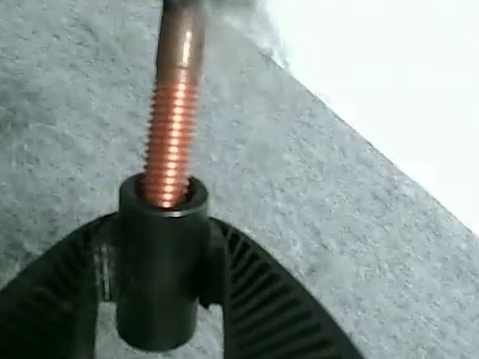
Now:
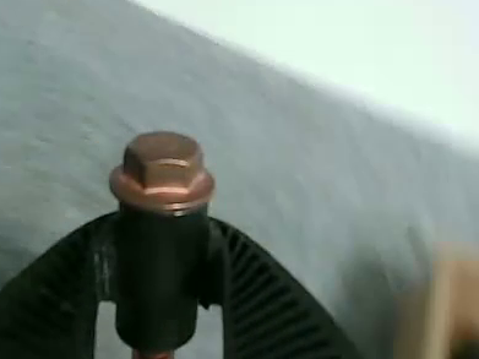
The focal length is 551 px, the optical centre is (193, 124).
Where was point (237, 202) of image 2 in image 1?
[415, 349]
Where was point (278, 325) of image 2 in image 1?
on the gripper
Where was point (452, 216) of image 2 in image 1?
out of view
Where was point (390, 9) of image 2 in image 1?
out of view
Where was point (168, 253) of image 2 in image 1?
on the gripper
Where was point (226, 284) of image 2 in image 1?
on the gripper
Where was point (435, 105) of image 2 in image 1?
out of view
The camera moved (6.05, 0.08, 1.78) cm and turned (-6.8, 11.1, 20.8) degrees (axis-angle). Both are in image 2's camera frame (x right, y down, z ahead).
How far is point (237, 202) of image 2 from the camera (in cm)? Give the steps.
In image 1: (415, 349)
Lens distortion: small
With the camera's turn undone = (415, 349) rotated by (6.8, -11.1, -20.8) degrees = (343, 200)
Parallax in x = 343 - 237 = 106 px
Pixels from centre = 343 - 193 = 150 px
Depth = (focal length * move right - pixels from centre * move ahead) / parallax = (551 * 6.05 - 150 * 1.78) / 106 = (3333.55 - 267) / 106 = 3066.55 / 106 = 28.9 cm
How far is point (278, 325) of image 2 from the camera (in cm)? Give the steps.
In image 1: it moves with the camera, so can't triangulate
Depth ≈ 9.1 cm
